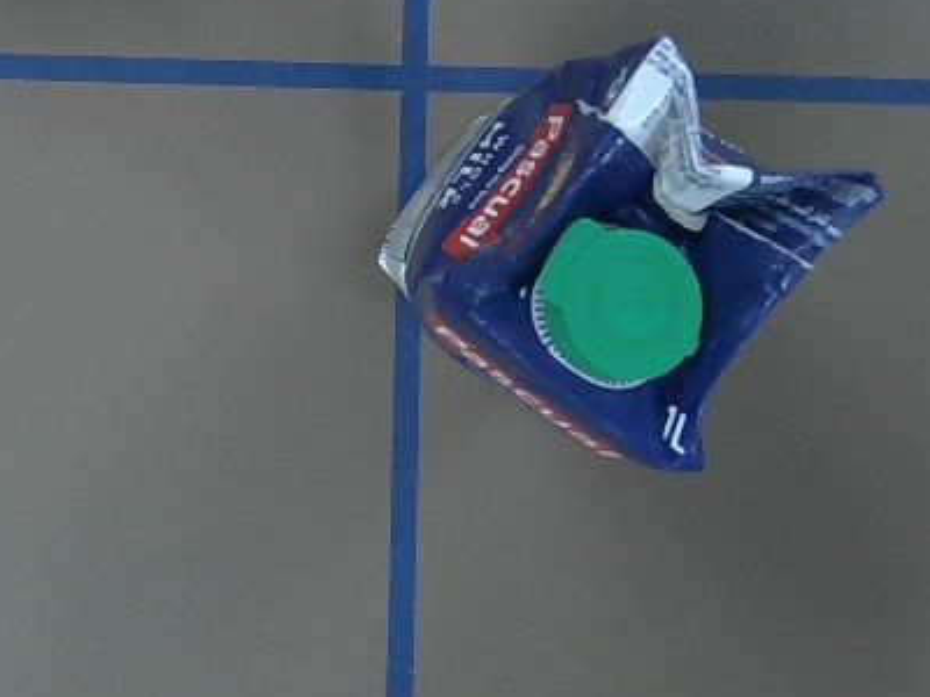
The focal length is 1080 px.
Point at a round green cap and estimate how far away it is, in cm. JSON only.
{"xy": [624, 305], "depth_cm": 21.6}
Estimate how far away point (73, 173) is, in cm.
41.3
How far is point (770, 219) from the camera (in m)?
0.22
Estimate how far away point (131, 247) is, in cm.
41.1
